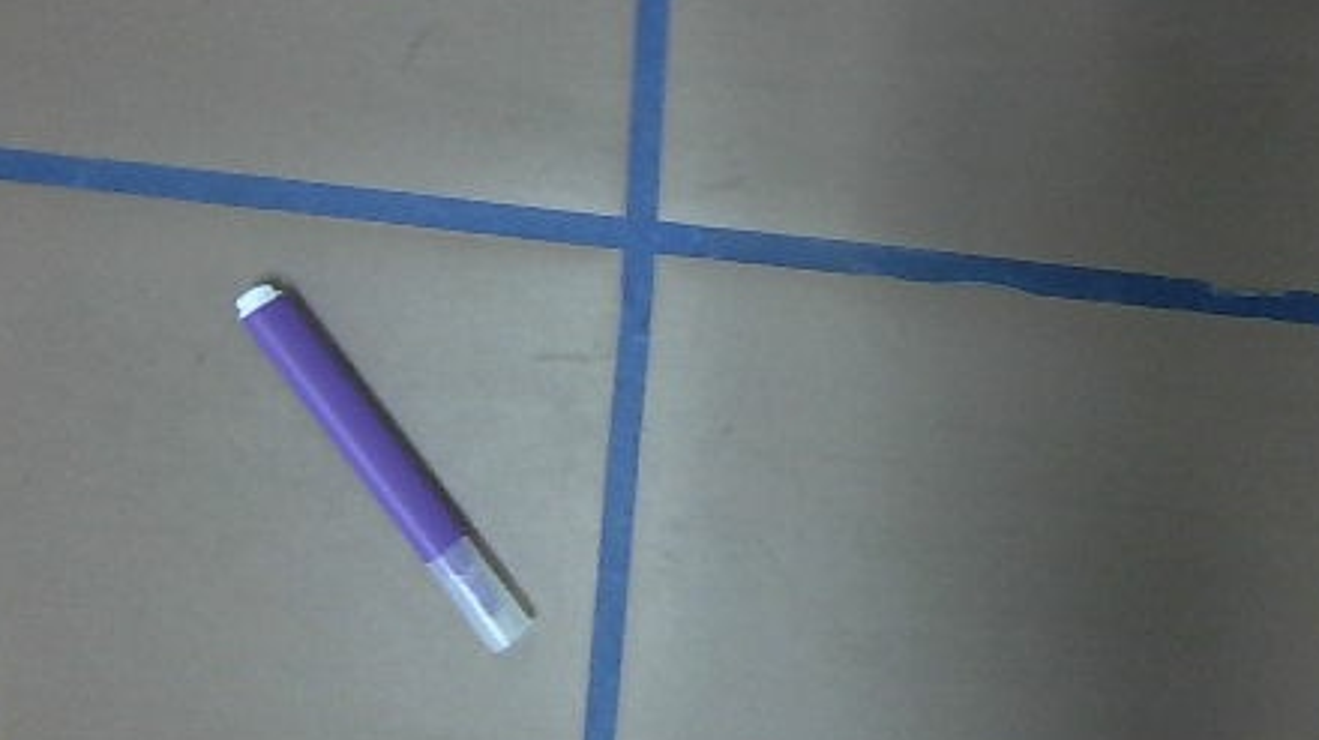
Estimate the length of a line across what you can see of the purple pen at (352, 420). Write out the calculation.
Physical span ≈ 13.4 cm
Edges: (254, 288), (514, 637)
Span in the image = sqrt((514 - 254)^2 + (637 - 288)^2) = 435 px
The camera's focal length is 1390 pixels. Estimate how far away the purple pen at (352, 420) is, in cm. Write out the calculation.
Depth = focal length * physical span / span in the image = 1390 * 13.4 / 435 = 42.8 cm
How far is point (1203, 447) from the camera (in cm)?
43.8
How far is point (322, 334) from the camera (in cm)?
43.2
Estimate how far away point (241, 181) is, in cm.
42.5
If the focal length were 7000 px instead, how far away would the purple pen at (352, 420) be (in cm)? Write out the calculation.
Depth = focal length * physical span / span in the image = 7000 * 13.4 / 435 = 215.6 cm
